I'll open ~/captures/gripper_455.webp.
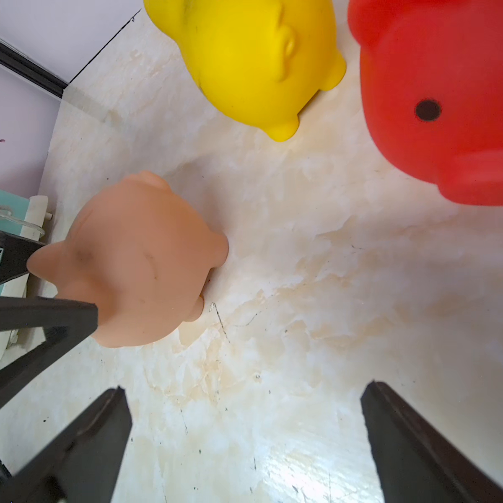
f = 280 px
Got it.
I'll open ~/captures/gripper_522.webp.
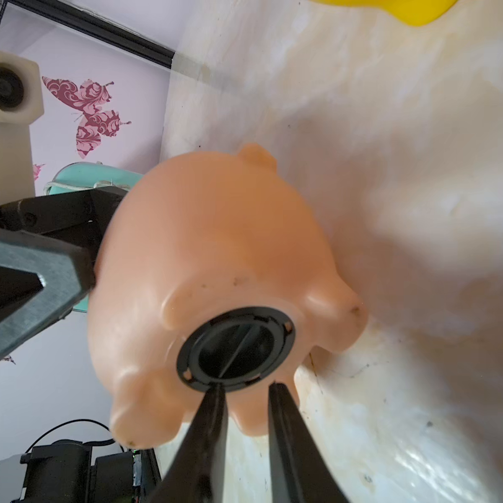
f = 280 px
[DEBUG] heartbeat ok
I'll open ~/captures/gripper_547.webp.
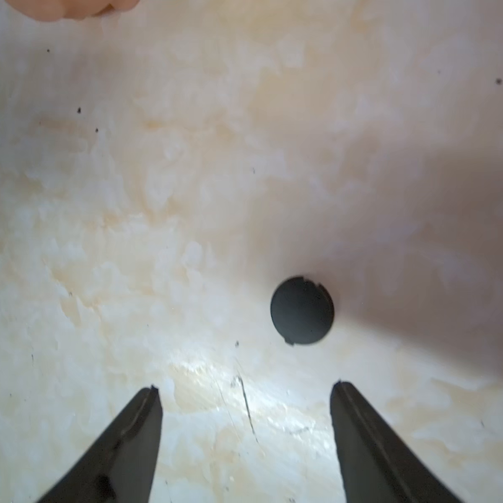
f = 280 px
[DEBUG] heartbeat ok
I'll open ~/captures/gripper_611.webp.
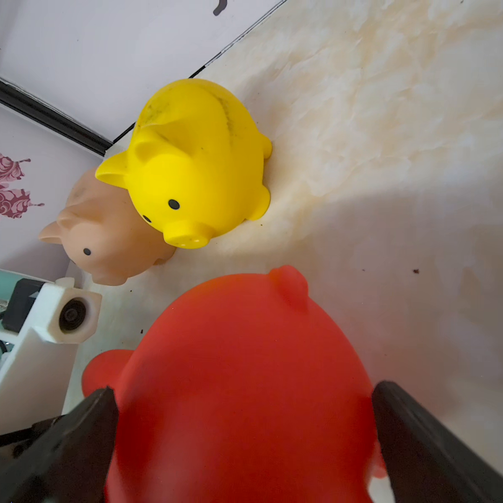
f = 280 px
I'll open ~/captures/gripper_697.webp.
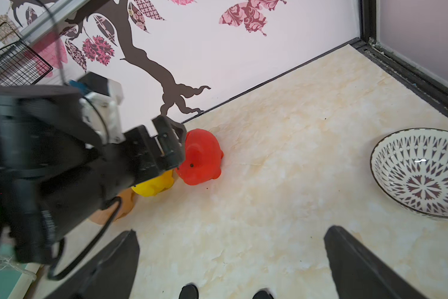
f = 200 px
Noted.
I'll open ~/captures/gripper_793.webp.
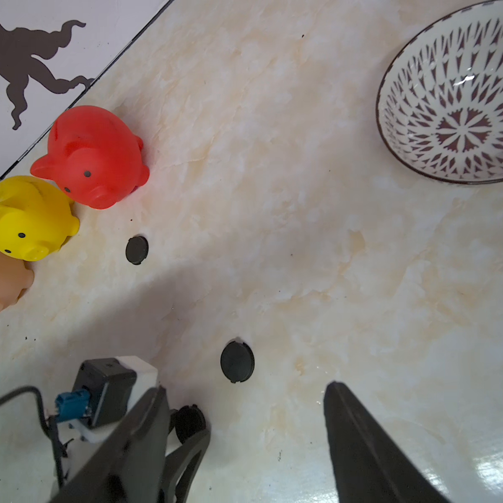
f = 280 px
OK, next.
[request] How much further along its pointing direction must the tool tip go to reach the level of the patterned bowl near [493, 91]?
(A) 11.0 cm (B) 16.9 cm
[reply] B
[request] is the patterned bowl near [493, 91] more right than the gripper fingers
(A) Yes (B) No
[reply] A
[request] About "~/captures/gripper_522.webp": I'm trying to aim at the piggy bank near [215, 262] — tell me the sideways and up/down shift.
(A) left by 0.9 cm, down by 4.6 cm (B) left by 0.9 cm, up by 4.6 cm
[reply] B
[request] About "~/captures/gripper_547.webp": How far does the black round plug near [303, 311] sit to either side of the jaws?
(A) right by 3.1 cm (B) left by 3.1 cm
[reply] A
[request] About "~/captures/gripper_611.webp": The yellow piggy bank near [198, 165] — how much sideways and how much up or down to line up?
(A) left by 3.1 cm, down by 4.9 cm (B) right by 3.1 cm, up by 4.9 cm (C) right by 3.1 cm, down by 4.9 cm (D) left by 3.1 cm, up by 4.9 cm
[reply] D
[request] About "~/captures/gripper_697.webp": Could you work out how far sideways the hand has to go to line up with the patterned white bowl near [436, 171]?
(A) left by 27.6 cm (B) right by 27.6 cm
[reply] B
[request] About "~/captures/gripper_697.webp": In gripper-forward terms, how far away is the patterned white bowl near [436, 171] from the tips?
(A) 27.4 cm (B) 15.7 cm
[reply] B
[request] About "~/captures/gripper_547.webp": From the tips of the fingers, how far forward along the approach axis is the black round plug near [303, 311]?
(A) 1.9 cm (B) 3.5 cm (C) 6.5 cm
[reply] C
